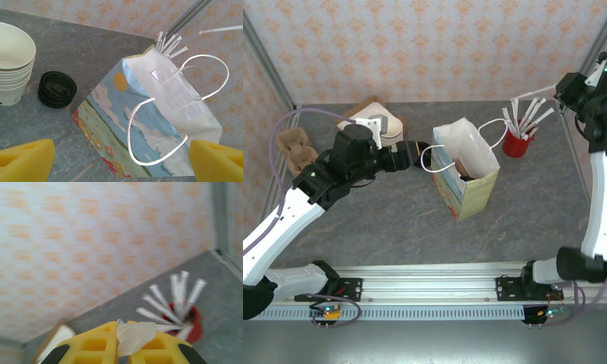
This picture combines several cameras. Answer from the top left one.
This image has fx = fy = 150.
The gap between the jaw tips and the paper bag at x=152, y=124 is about 14.3 cm.
